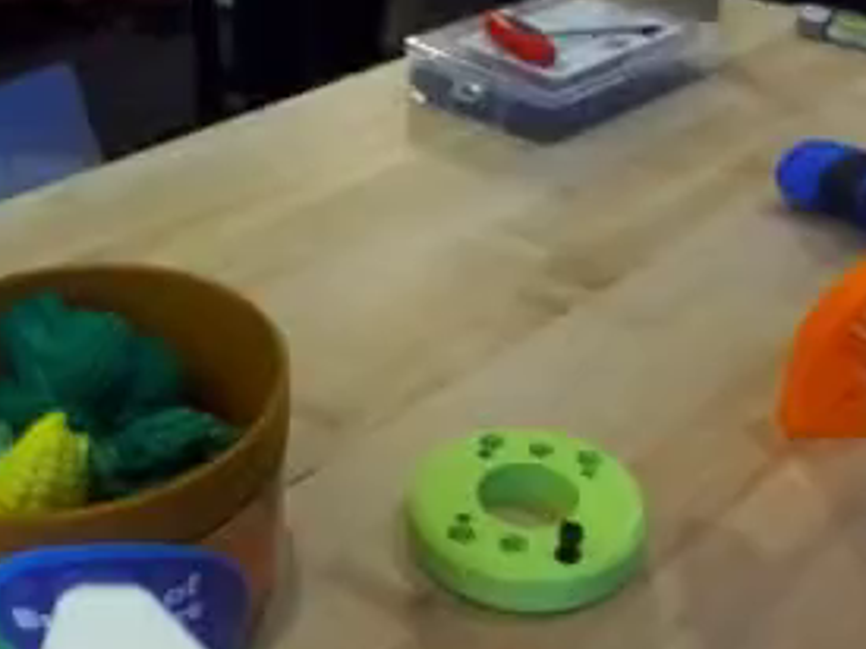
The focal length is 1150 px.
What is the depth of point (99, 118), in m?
2.905
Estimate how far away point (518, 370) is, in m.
0.532
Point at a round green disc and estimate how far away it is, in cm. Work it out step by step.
Location: (524, 499)
Edges: (407, 521), (643, 521)
Apparent size = 643 - 407 = 236 px
True size ≈ 8.5 cm
Depth = focal length × true size / apparent size = 1150 × 8.5 / 236 = 41.4 cm
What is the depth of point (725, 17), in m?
0.952
